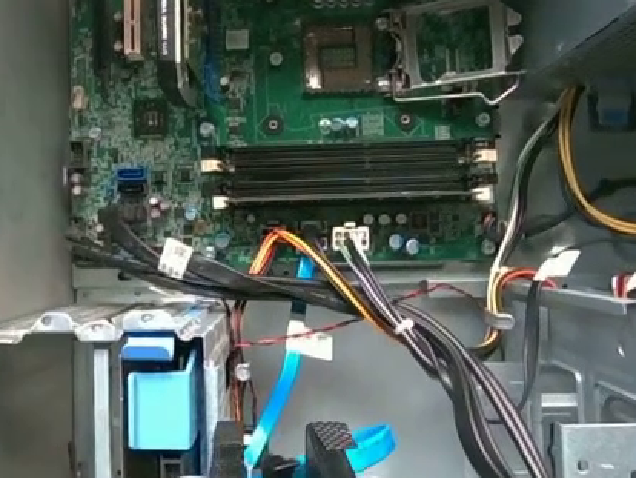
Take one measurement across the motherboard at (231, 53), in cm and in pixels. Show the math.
Actual span ~ 24.5 cm
Edge pixels: (72, 53), (509, 53)
Apparent span = 509 - 72 = 437 px
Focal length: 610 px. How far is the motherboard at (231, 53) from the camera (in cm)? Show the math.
Depth = focal length * actual span / apparent span = 610 * 24.5 / 437 = 34.2 cm
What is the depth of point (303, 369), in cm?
36.1
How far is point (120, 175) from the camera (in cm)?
35.0
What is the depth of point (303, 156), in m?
0.342
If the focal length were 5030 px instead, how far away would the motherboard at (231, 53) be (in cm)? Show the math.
Depth = focal length * actual span / apparent span = 5030 * 24.5 / 437 = 282.0 cm
